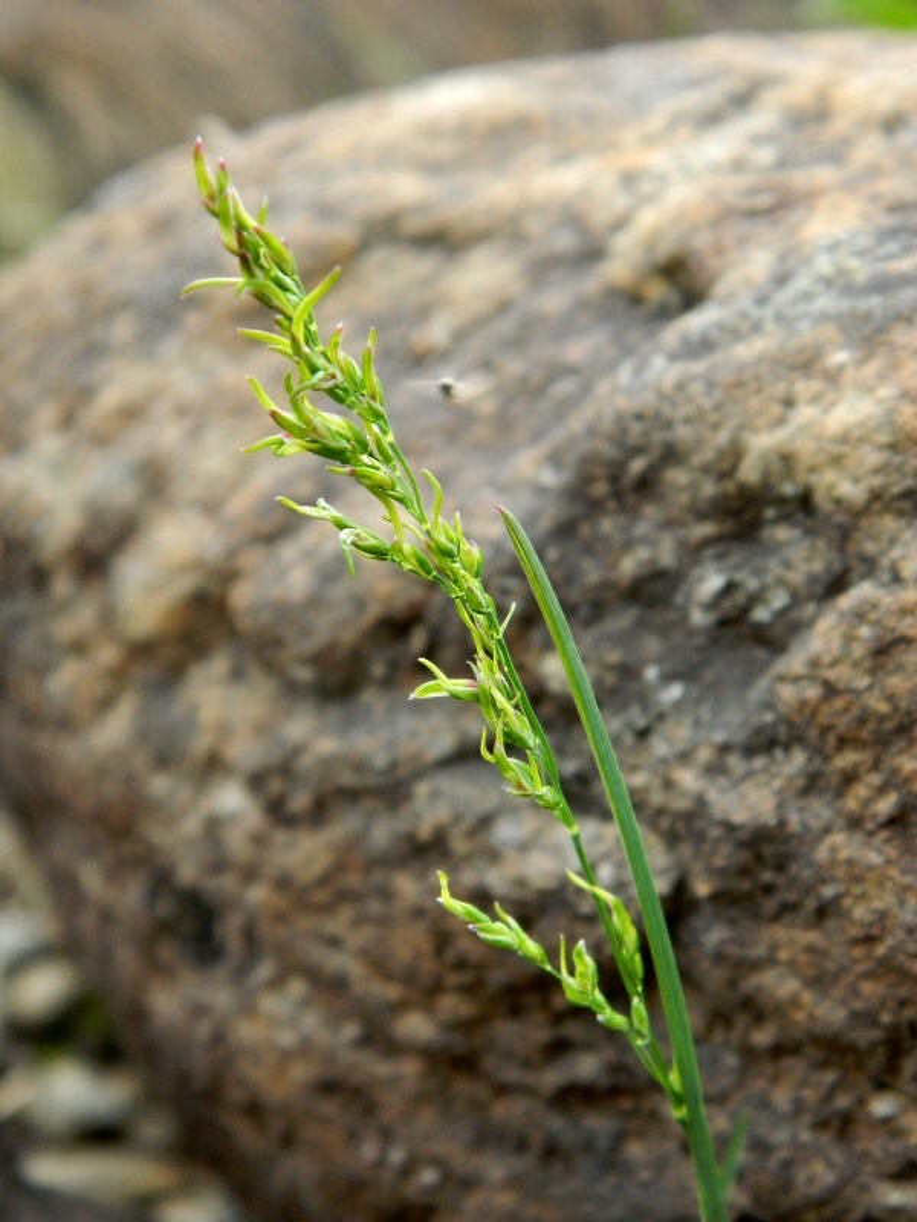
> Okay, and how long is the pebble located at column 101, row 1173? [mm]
32 mm
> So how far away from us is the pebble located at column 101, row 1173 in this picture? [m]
0.353 m
